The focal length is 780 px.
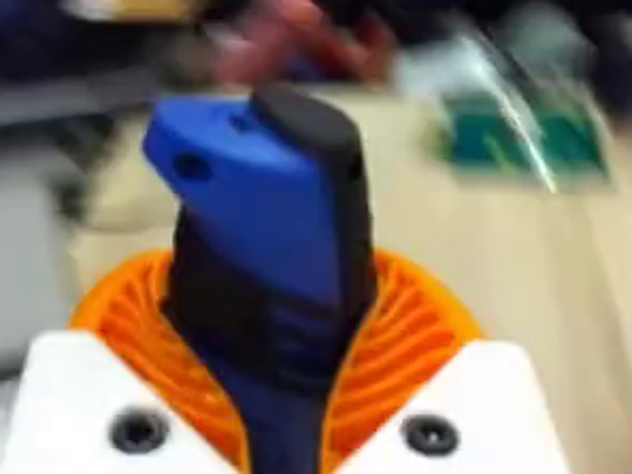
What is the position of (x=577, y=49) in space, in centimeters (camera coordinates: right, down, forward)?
(37.6, -27.1, 114.6)

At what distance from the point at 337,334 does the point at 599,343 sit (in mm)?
528

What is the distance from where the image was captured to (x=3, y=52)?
942 millimetres

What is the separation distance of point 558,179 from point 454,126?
0.14 m

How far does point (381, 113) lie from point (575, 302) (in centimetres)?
35.8

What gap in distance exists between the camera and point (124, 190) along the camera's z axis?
81.1cm

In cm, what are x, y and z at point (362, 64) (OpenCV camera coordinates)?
(6.5, -24.5, 110.5)

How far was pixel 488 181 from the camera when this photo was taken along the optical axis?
80.6cm

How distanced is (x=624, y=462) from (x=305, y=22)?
77.0cm

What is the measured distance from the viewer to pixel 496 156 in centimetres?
83.9

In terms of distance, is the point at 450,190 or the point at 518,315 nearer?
the point at 518,315

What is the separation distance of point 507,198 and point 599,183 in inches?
3.74

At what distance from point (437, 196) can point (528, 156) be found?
12.1 cm

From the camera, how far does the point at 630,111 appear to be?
852 millimetres

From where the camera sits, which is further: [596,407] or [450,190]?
[450,190]

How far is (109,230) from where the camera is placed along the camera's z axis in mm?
756

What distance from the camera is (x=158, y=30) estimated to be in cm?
132.5

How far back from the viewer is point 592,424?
0.56 meters

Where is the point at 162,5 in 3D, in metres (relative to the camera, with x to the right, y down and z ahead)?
(-0.268, -0.406, 1.340)

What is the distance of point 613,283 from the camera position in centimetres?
68.2
